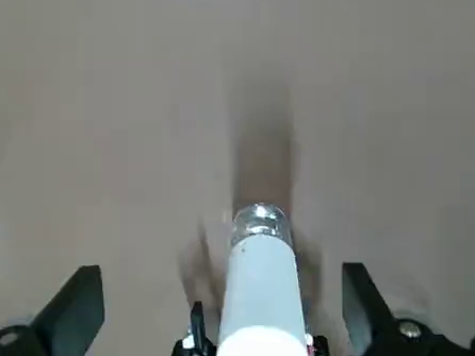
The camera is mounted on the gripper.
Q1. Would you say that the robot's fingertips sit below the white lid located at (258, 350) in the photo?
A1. no

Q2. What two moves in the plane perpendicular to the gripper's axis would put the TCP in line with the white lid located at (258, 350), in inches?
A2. 0.6 inches to the right, 3.5 inches down

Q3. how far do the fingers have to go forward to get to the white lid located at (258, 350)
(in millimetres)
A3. 77 millimetres

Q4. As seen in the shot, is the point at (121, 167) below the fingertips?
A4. no

